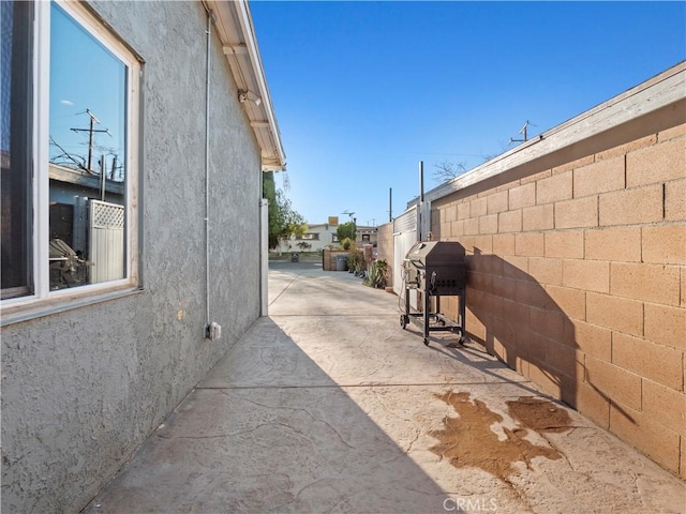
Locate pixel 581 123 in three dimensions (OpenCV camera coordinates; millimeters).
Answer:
(1887, -1056, 2533)

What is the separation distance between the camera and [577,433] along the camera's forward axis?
7.52 feet

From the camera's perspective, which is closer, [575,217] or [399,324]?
[575,217]

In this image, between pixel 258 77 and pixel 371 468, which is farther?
pixel 258 77

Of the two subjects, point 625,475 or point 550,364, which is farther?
point 550,364

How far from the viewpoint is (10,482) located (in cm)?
122

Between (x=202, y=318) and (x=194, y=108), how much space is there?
78.8 inches

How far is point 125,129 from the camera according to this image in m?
2.07

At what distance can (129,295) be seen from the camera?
1961mm

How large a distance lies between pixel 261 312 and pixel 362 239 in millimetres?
15319

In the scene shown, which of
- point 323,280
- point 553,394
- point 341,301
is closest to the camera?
point 553,394

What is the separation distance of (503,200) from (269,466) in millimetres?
3433

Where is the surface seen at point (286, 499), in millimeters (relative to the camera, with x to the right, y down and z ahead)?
(-297, 1281, 1689)

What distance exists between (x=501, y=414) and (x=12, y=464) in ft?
9.46

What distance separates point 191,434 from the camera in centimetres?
228

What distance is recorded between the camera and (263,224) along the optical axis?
6203 millimetres

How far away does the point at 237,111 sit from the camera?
14.8ft

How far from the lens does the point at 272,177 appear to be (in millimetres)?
18531

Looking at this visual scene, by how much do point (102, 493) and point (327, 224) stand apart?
48184 millimetres

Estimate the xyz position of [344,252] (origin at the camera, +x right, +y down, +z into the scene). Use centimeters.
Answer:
(9, -27, 1783)

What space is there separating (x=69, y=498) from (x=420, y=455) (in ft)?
6.14

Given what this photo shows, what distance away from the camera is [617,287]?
2.25 m

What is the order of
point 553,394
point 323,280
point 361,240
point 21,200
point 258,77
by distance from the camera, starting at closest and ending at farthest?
point 21,200, point 553,394, point 258,77, point 323,280, point 361,240
